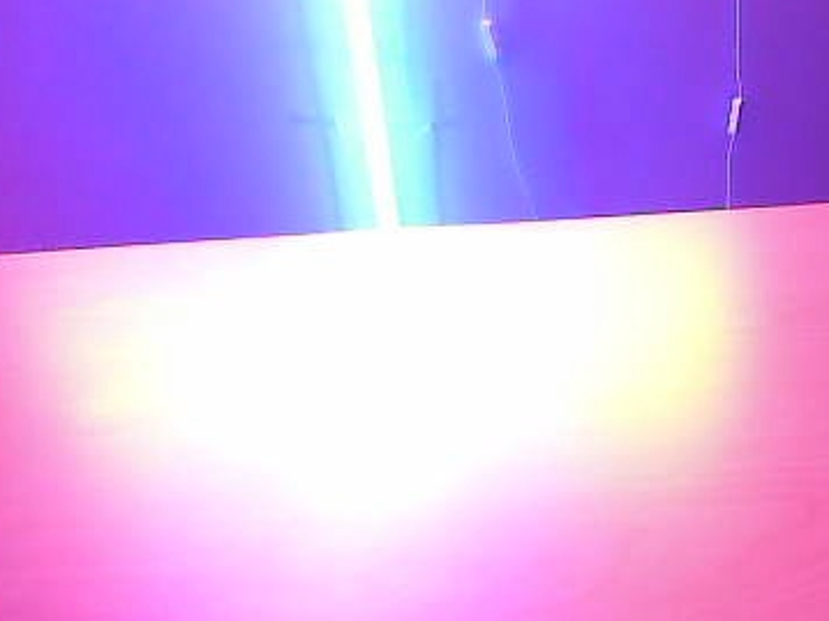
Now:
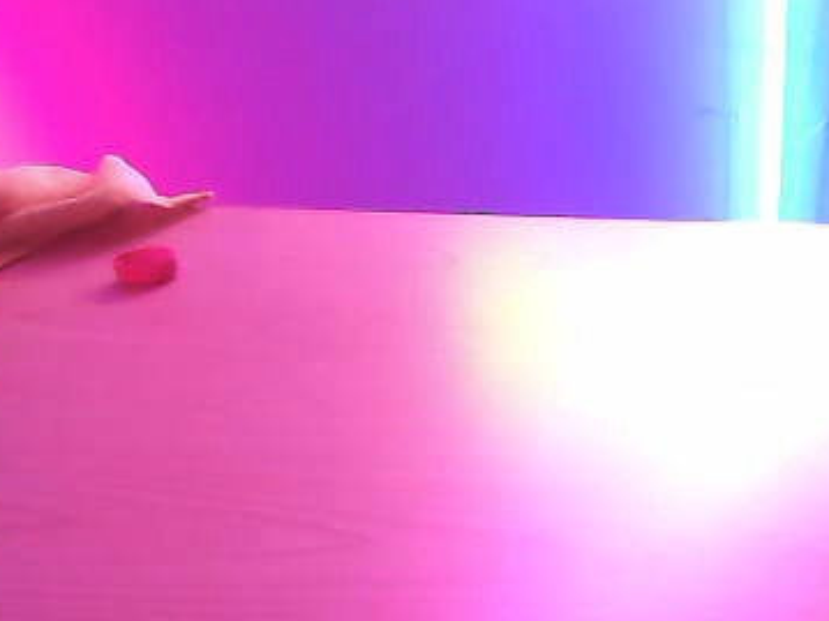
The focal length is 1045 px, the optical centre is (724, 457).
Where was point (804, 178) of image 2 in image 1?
[419, 181]
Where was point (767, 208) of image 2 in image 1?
[385, 214]
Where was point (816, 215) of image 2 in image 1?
[438, 217]
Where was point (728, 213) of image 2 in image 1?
[342, 222]
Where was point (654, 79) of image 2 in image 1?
[233, 89]
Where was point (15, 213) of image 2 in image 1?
out of view
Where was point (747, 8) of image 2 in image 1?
[324, 10]
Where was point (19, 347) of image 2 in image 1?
out of view
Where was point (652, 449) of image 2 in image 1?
[183, 484]
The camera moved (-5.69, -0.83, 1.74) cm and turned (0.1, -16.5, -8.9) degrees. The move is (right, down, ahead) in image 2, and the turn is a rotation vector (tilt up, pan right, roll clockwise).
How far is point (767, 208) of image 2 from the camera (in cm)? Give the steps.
Same point in image 1: (385, 214)
Lens distortion: small
Corrected for the turn = (385, 214) rotated by (-0.1, 16.5, 8.9) degrees = (735, 202)
Disparity in x = 735 - 767 = -32 px
Pixels from centre = 735 - 724 = 11 px
Depth = (focal length * move right - pixels from centre * move ahead) / disparity = (1045 * (-5.69) - 11 * 1.74) / (-32) = (-5946.05 - 19.14) / (-32) = -5965.19 / (-32) = 186.4 cm
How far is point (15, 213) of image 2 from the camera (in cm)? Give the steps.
Same point in image 1: out of view, so can't triangulate
Depth ≈ 64.9 cm
